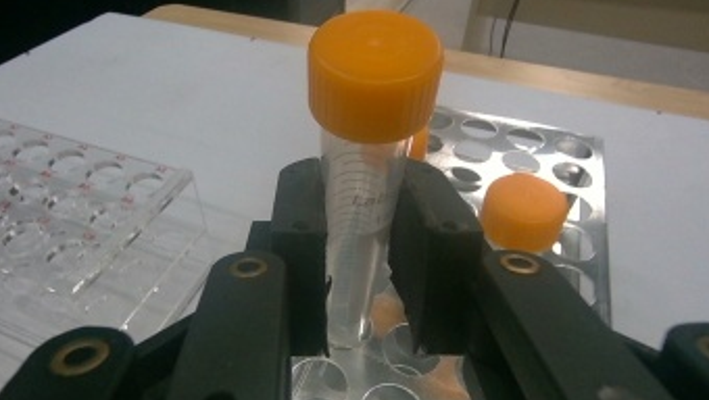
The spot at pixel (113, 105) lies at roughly 0.385 metres from the camera.
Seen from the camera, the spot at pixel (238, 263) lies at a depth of 0.071 metres.
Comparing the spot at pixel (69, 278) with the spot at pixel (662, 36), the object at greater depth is the spot at pixel (662, 36).
